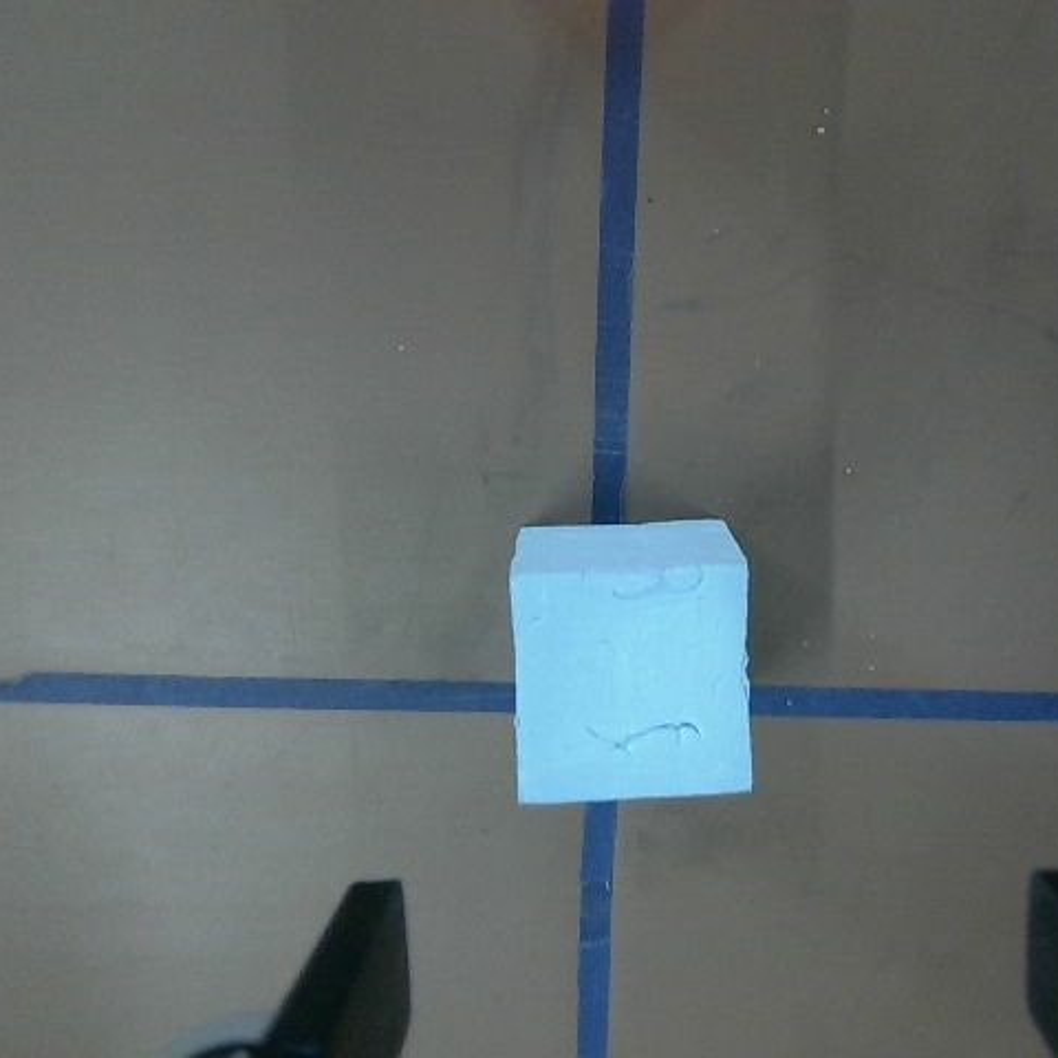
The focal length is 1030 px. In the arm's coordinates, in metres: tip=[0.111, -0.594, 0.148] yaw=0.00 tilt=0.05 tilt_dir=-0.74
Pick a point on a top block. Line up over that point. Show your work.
Top block: pixel (627, 611)
Where the gripper would land: (668, 703)
Gap right in the image ≈ -0.009 m
Gap up in the image ≈ 0.025 m
Image right, in the arm's axes = (cos(yaw), sin(yaw)) = (cos(0.00), sin(0.00)) = (1.000, 0.000)
Image up, in the arm's axes = (-sin(yaw), cos(yaw)) = (0.000, 1.000)
Move = gap right × image right + gap up × image up = -0.009 × (1.000, 0.000) + 0.025 × (0.000, 1.000) = (-0.009, 0.025) m
Goal = tip + move = (0.111, -0.594) + (-0.009, 0.025) = (0.102, -0.569) m
Distance to move = √((-0.009)² + 0.025²) = 0.027 m
Already lined up (within 0.02 m)? 0.027 ≥ 0.02, so no
